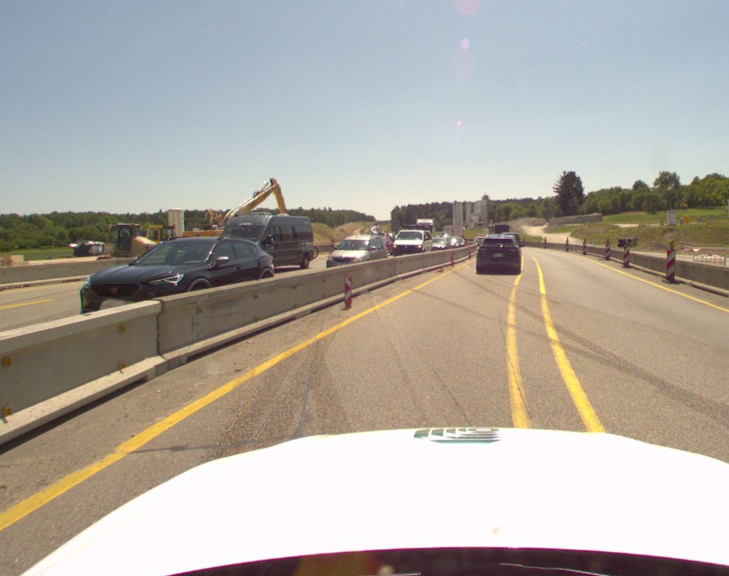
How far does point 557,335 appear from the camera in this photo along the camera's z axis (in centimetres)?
752

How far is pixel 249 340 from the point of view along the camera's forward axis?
812 cm

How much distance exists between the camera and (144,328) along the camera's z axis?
20.3 feet

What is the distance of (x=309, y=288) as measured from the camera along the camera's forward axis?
425 inches

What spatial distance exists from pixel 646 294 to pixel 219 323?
10713mm

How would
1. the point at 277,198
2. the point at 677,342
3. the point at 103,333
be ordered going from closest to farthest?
the point at 103,333 < the point at 677,342 < the point at 277,198

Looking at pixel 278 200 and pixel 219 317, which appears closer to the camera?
pixel 219 317

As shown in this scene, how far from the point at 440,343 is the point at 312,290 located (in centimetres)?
428

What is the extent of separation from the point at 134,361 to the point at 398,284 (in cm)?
1084

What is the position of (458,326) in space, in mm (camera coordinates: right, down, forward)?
(1623, 625, 8715)

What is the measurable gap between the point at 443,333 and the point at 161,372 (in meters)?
3.87

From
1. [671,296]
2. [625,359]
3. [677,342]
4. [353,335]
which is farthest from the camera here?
[671,296]

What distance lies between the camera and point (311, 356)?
684cm

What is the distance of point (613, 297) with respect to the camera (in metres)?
12.1

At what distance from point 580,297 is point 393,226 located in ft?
218

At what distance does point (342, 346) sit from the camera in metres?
7.38

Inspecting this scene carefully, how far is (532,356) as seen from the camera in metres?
6.37

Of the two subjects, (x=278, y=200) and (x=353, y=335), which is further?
(x=278, y=200)

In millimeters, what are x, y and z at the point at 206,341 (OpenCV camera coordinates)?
(-1944, 644, 7221)

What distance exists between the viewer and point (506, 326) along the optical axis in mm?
8482

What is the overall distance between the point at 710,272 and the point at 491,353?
11216 millimetres

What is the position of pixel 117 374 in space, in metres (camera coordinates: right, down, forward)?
(-2.32, 0.80, 5.65)

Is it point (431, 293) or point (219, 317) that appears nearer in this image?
point (219, 317)
